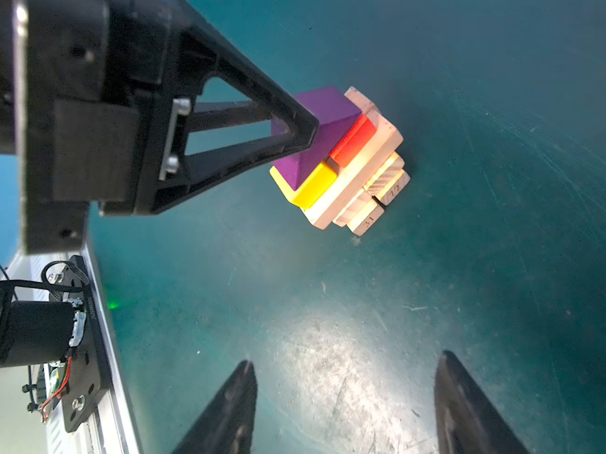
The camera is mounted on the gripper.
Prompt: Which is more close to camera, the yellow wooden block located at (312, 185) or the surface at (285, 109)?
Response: surface at (285, 109)

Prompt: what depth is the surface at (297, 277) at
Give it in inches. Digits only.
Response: 9.6

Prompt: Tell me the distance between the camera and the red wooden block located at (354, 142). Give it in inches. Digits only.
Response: 6.9

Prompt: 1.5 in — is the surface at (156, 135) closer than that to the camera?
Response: no

